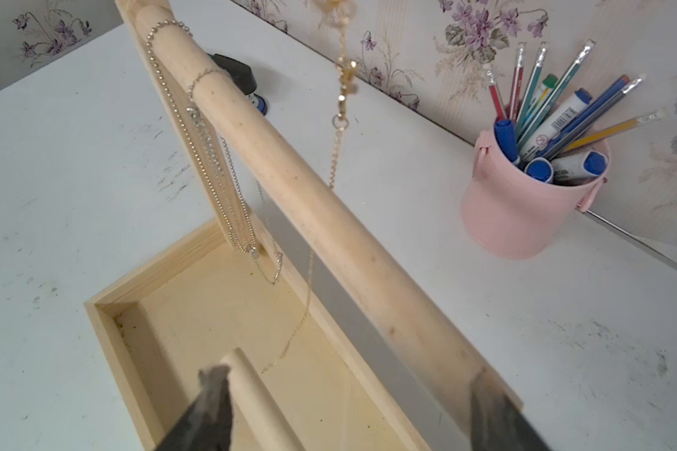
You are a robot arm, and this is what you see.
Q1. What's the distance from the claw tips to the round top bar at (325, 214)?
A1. It's 5.4 cm.

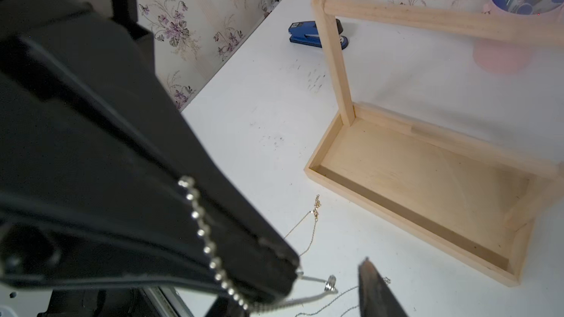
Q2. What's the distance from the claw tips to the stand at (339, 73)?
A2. It's 32.2 cm.

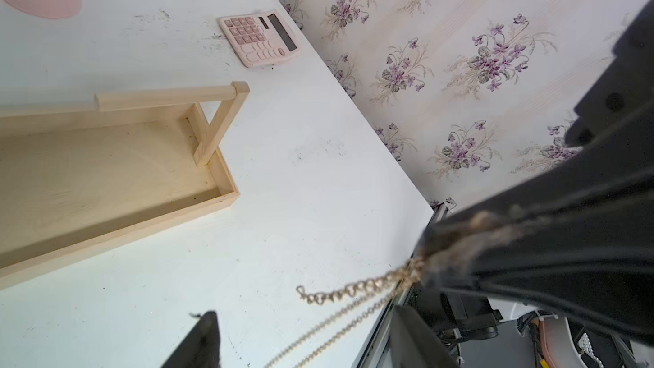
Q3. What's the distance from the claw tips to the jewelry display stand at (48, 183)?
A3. It's 35.3 cm.

